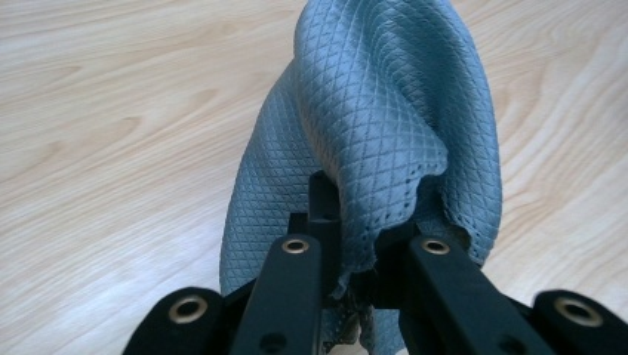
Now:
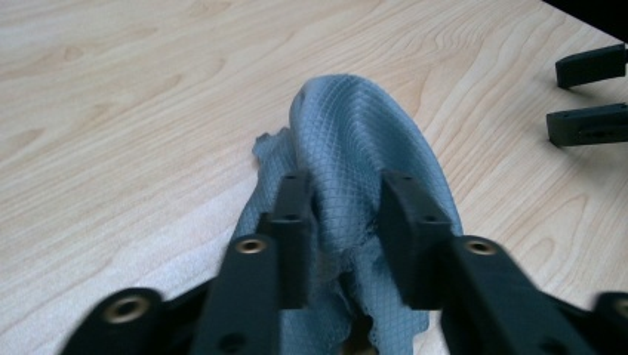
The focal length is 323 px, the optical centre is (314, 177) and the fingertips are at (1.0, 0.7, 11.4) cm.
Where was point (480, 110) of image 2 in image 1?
[602, 103]
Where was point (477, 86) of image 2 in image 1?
[597, 80]
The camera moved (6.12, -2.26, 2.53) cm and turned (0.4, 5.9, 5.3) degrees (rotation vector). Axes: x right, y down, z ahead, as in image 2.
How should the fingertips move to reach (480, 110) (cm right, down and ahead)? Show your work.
Match in image 1: (602, 103)
Lens distortion: small
Without the rotation = (602, 103) rotated by (-0.4, -5.9, -5.3) degrees = (540, 88)
Parallax in x = 540 - 480 = 60 px
Pixels from centre = 540 - 314 = 226 px
Depth = (focal length × move right - pixels from centre × move ahead) / parallax = (323 × 6.12 - 226 × 2.53) / 60 = (1976.76 - 571.78) / 60 = 1404.98 / 60 = 23.4 cm
Right of the camera ≈ 12.1 cm
Down from the camera ≈ -5.0 cm
Offset = (right, down, depth) - fingertips = (12.1, -5.0, 23.4) - (1.0, 0.7, 11.4) = (11.1, -5.7, 12.0) cm
Is that point where the fingertips would close? no
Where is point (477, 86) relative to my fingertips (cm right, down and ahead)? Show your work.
Match in image 1: (597, 80)
Lens distortion: small
Without the rotation = (597, 80) rotated by (-0.4, -5.9, -5.3) degrees = (533, 68)
Parallax in x = 533 - 477 = 56 px
Pixels from centre = 533 - 314 = 219 px
Depth = (focal length × move right - pixels from centre × move ahead) / parallax = (323 × 6.12 - 219 × 2.53) / 56 = (1976.76 - 554.07) / 56 = 1422.69 / 56 = 25.4 cm
Right of the camera ≈ 12.9 cm
Down from the camera ≈ -7.3 cm
Offset = (right, down, depth) - fingertips = (12.9, -7.3, 25.4) - (1.0, 0.7, 11.4) = (11.9, -8.0, 14.0) cm
Is that point where the fingertips would close? no
